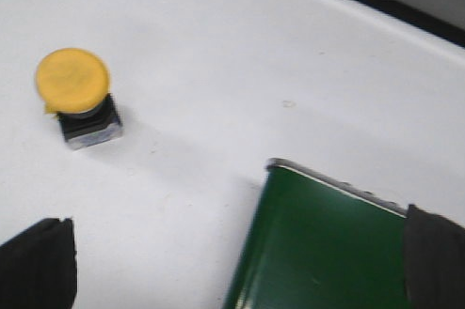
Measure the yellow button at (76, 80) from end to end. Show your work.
Real span ≈ 3.6 cm
Opposite edges: (36, 80), (108, 80)
Span in the image = 108 - 36 = 72 px
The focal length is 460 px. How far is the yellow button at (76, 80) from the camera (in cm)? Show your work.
Depth = focal length · real span / span in the image = 460 · 3.6 / 72 = 23.0 cm
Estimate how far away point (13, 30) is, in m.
0.327
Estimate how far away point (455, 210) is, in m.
0.336
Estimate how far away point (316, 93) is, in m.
0.350
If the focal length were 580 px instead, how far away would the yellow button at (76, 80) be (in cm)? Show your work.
Depth = focal length · real span / span in the image = 580 · 3.6 / 72 = 29.0 cm
